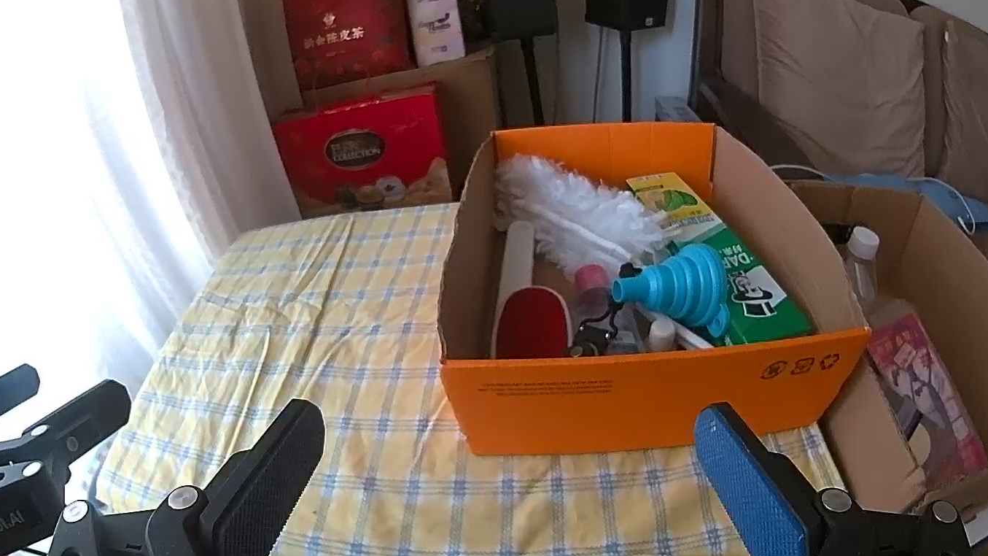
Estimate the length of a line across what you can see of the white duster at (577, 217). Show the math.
Physical size ≈ 8.2 cm
Edge pixels: (557, 268), (592, 181)
Size in the image = √((592 - 557)² + (268 - 181)²) = 94 px
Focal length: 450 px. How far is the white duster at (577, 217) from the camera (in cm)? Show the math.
Distance = focal length × physical size / size in the image = 450 × 8.2 / 94 = 39.3 cm
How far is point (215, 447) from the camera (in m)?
0.278
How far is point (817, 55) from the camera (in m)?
0.720
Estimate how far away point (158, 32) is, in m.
0.353
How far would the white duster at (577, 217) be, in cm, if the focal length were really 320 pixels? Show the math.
Distance = focal length × physical size / size in the image = 320 × 8.2 / 94 = 27.9 cm
